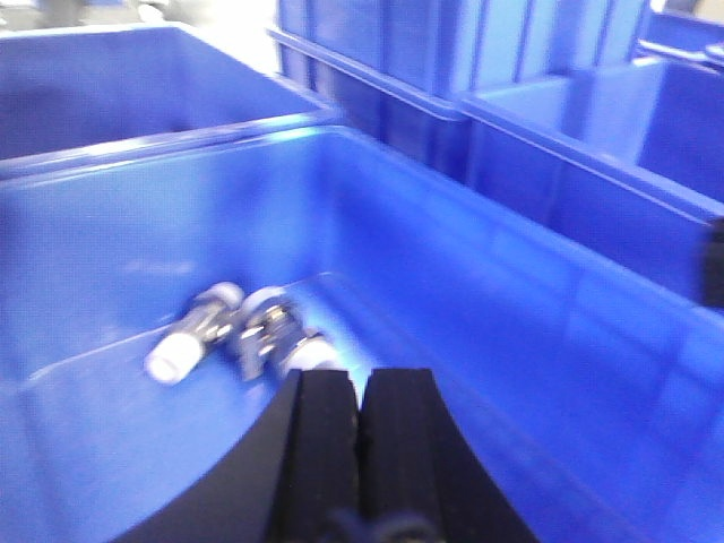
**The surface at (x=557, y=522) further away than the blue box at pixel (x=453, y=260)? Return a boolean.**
false

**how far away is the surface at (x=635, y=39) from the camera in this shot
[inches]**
I'd say 26.9 in.

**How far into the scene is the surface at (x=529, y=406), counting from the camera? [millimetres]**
Roughly 384 mm.

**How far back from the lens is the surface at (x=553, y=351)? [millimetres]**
Close to 354 mm.

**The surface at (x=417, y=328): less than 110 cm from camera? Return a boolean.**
true

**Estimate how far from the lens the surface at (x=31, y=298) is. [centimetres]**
Approximately 39.3 cm.

